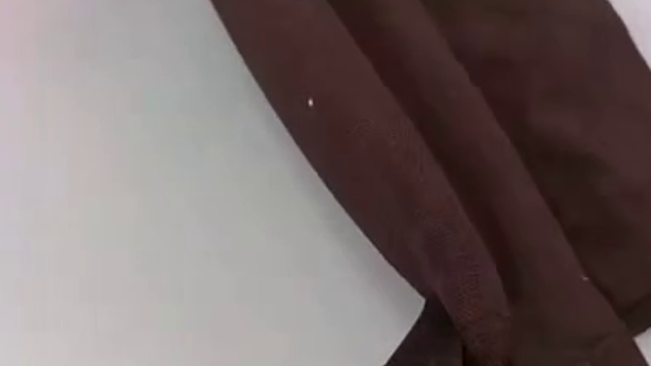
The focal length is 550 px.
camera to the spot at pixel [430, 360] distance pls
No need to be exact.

7 cm

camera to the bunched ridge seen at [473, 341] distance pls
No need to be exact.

8 cm

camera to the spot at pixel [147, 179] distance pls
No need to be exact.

20 cm

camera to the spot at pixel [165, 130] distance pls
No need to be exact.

20 cm

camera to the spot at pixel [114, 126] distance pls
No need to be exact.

21 cm

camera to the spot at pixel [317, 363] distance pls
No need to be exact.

15 cm

